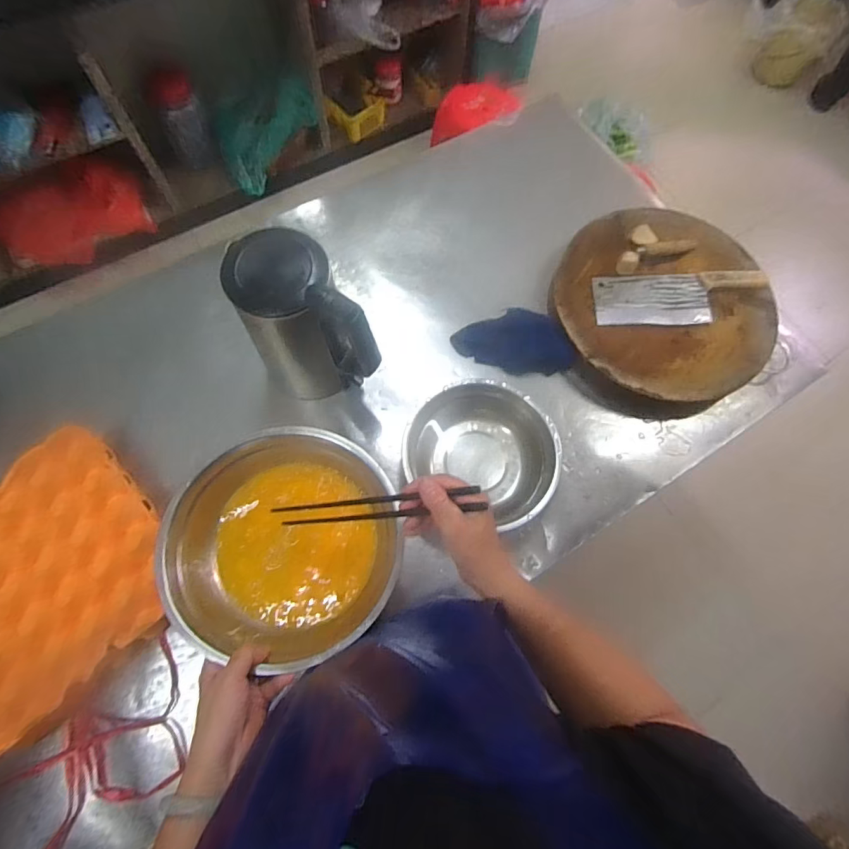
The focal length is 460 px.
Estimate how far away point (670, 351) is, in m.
0.767
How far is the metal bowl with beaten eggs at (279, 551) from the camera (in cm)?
56.6
